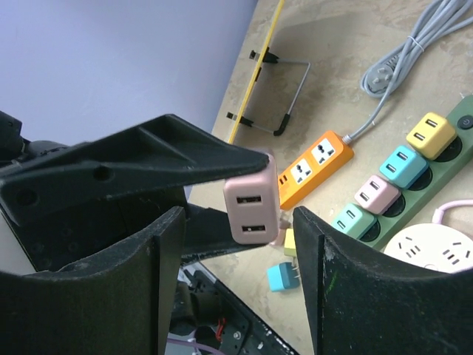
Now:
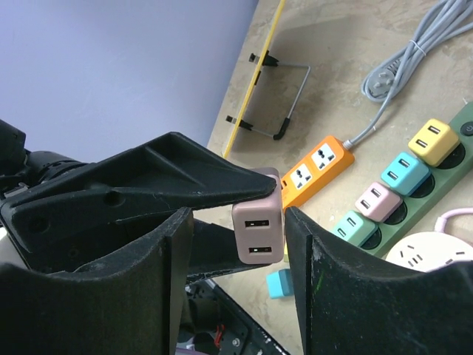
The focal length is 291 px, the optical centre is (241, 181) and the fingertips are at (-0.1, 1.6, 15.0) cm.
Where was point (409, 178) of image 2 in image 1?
[407, 171]
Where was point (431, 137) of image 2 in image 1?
[429, 131]
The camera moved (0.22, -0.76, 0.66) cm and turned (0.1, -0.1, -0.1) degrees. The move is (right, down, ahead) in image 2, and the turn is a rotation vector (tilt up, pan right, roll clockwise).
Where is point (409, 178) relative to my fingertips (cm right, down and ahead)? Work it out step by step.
In image 1: (407, 171)
Lens distortion: small
Without the rotation = (407, 171) rotated by (-0.1, 0.1, 0.1) degrees = (408, 172)
Parallax in y = 172 - 178 = -6 px, too small to triangulate
Depth ~ 32.2 cm
Right of the camera ~ 18.8 cm
Down from the camera ~ -0.3 cm
From the fingertips = (right, down, depth) - fingertips = (18.8, -0.3, 32.2) - (-0.1, 1.6, 15.0) = (18.9, -1.9, 17.2) cm
Would closing now pinch that exact spot? no
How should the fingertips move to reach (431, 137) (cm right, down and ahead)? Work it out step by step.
In image 1: (429, 131)
Lens distortion: small
Without the rotation = (429, 131) rotated by (-0.1, 0.1, 0.1) degrees = (430, 132)
Parallax in y = 132 - 137 = -5 px, too small to triangulate
Depth ~ 30.7 cm
Right of the camera ~ 20.4 cm
Down from the camera ~ -4.6 cm
From the fingertips = (right, down, depth) - fingertips = (20.4, -4.6, 30.7) - (-0.1, 1.6, 15.0) = (20.5, -6.2, 15.7) cm
Would closing now pinch that exact spot? no
